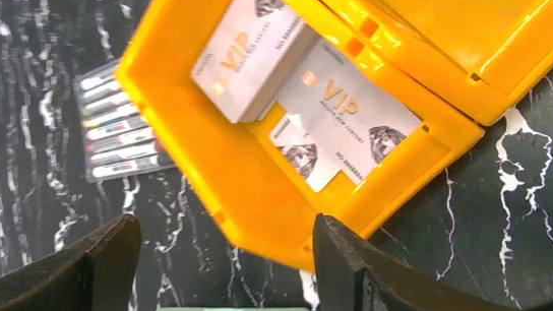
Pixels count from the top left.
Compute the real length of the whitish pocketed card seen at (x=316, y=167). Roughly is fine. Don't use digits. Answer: Fifty-two millimetres
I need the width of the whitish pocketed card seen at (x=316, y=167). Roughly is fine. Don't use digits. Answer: Twenty-two millimetres
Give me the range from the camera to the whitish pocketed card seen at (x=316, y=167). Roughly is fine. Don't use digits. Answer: Two hundred eighty-seven millimetres
